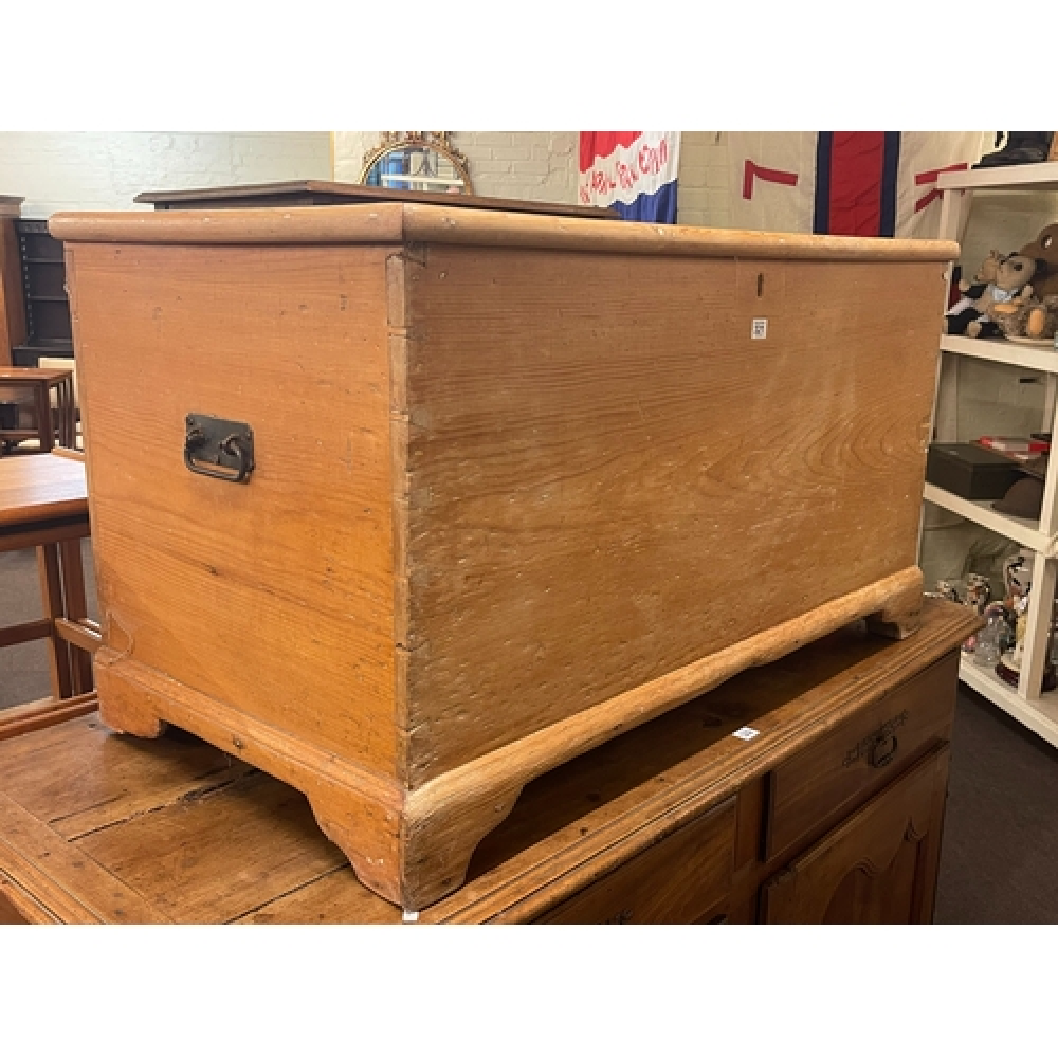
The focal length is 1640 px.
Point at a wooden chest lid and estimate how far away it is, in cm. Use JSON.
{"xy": [481, 233], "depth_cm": 169.9}
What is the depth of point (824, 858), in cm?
241.3
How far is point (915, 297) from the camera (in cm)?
238.3
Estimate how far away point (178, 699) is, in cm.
204.5
